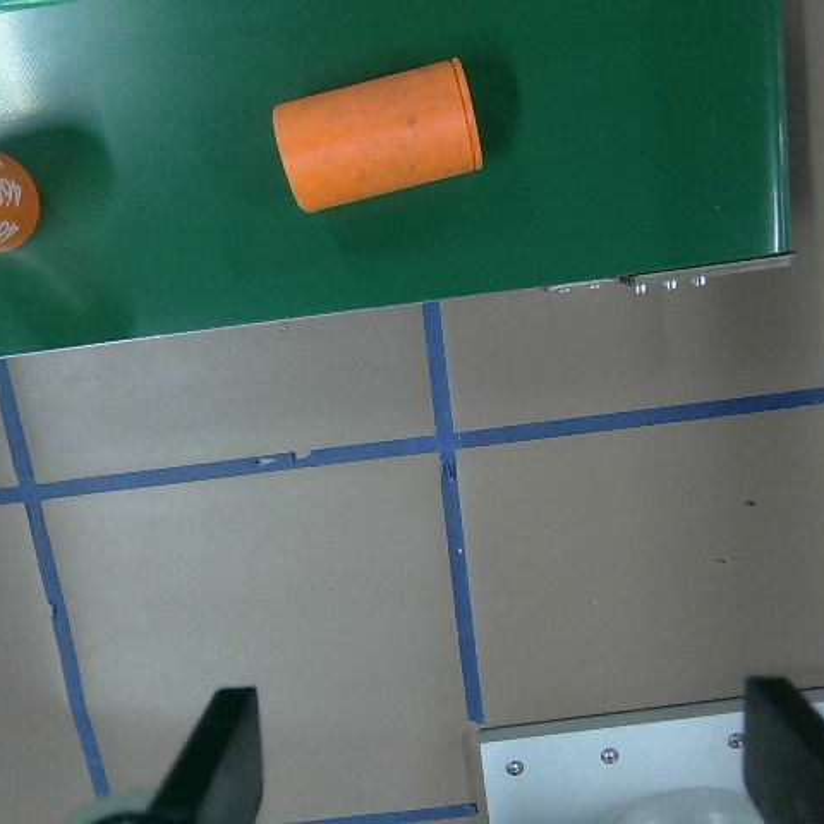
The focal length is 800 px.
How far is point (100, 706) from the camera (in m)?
0.500
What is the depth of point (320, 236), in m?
0.369
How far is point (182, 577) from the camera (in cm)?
48.1
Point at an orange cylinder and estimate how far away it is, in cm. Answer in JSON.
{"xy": [393, 133], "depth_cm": 32.9}
